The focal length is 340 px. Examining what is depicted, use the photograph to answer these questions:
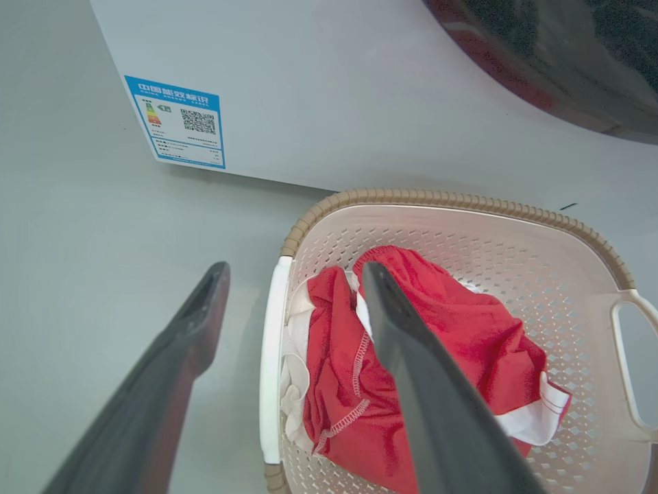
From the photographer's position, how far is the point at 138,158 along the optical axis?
0.34 metres

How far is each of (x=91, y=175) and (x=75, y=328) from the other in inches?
6.03

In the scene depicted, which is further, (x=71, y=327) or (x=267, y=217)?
(x=267, y=217)

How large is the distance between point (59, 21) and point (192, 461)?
503 mm

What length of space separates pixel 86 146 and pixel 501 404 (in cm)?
44.4

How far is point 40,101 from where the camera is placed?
325mm

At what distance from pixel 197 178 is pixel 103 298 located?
0.15 metres

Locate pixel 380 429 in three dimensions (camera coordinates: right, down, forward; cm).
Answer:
(3.5, 12.6, 22.9)

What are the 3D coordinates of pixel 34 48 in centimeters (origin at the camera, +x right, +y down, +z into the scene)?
(-33.0, -22.6, 34.3)

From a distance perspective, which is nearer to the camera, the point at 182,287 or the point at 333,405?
the point at 333,405

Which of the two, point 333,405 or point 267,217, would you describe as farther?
point 267,217

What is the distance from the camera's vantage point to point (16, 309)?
25.8 centimetres

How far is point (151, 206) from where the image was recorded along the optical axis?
327 millimetres

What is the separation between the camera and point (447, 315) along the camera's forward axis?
262 mm

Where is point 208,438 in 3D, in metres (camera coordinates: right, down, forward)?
(-0.103, 0.166, 0.272)

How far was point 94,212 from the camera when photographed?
0.31 metres

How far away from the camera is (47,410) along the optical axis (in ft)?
0.79

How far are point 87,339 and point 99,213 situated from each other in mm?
121

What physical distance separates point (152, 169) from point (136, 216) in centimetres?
5.6

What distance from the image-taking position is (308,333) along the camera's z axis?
10.08 inches

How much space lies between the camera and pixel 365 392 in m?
0.23
